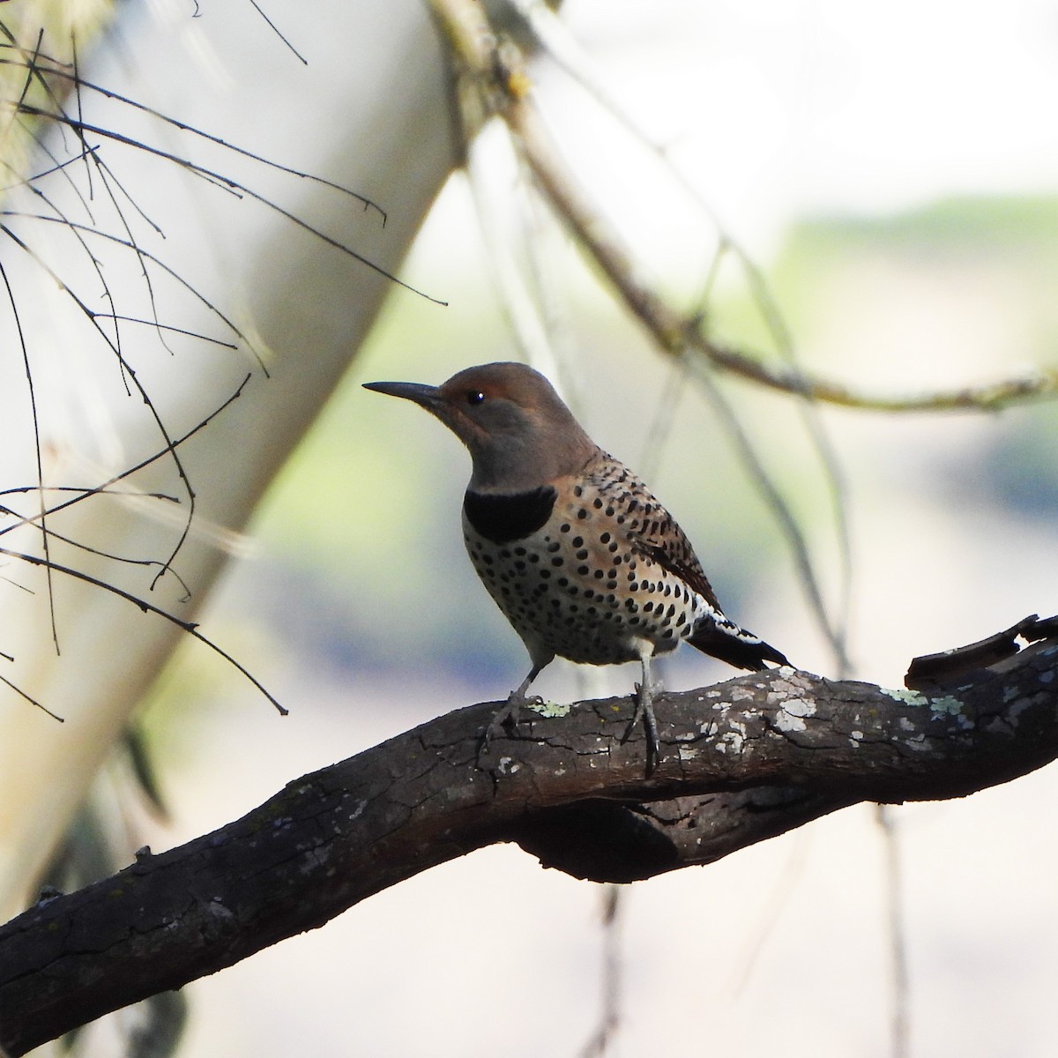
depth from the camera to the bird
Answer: I'd estimate 78.6 centimeters.
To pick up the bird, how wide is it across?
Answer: The bird: about 8.0 centimeters.
